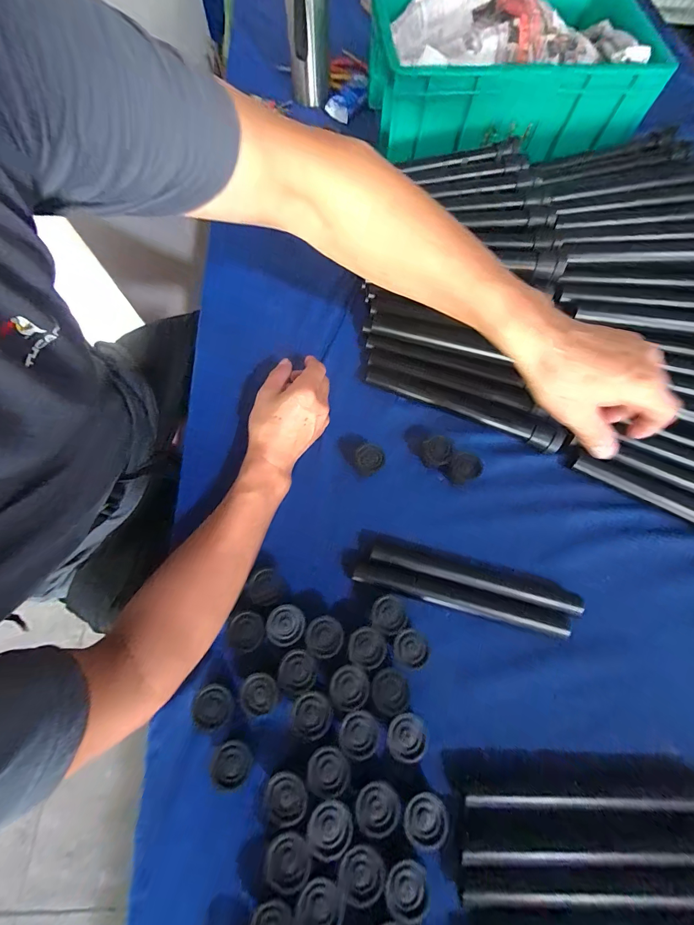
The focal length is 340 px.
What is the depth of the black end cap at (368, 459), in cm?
39.9
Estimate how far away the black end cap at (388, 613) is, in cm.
33.6
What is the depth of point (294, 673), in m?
0.310
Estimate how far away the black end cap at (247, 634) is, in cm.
32.2
